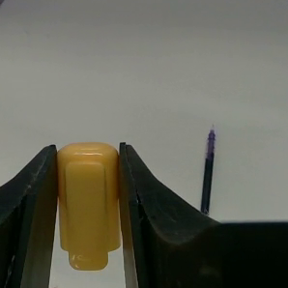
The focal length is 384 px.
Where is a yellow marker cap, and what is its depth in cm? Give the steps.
Position in the image: (87, 205)
Endpoints: (87, 142), (91, 269)
Apparent size = √((91 − 87)² + (269 − 142)²) = 127 px
Actual size ≈ 5.0 cm
Depth = focal length × actual size ÷ apparent size = 384 × 5.0 ÷ 127 = 15.1 cm
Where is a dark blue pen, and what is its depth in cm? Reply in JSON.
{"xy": [207, 181], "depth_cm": 42.7}
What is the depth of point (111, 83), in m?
0.571
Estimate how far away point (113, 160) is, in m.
0.140
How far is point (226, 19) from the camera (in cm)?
54.5
